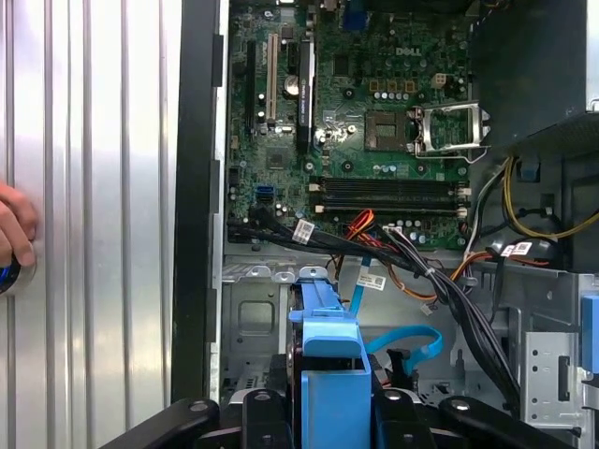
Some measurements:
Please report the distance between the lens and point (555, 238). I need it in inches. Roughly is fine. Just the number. 13
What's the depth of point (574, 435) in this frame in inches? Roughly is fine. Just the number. 9
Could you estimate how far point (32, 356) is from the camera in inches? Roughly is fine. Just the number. 15
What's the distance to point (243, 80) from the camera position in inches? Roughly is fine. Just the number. 15
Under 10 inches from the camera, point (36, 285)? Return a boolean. false
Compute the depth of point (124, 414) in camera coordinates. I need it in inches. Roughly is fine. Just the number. 15
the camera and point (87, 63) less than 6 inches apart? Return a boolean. false
